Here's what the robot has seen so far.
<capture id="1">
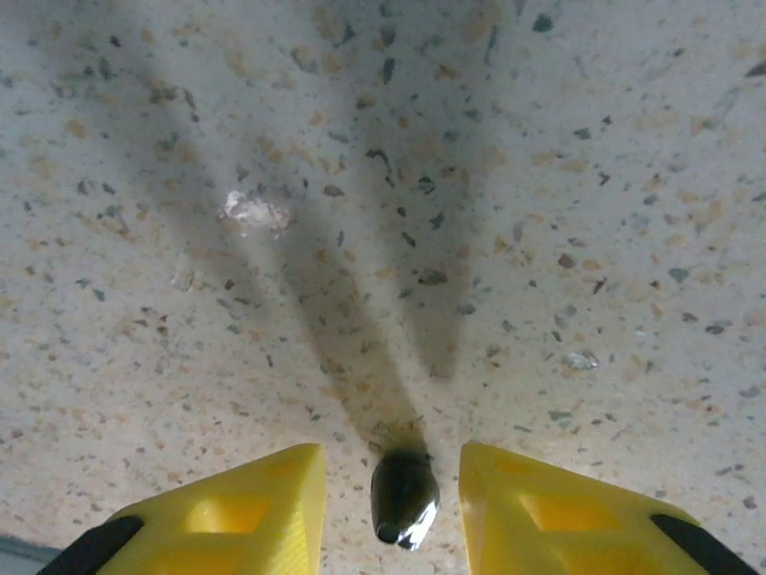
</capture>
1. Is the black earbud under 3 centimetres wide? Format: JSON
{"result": true}
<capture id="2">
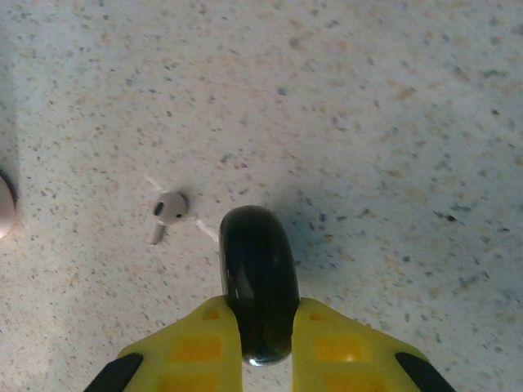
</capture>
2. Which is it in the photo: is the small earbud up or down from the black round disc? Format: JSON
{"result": "up"}
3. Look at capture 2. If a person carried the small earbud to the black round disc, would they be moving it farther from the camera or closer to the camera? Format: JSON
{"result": "closer"}
